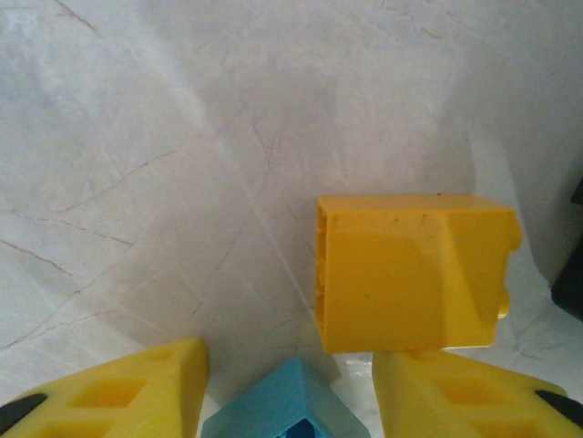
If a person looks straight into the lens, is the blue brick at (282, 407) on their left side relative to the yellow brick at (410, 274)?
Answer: no
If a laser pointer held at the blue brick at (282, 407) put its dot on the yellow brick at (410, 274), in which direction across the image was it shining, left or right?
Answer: right
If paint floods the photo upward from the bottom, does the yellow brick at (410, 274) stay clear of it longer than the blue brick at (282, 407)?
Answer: yes
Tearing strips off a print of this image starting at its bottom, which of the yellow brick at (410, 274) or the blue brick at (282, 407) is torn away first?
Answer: the blue brick
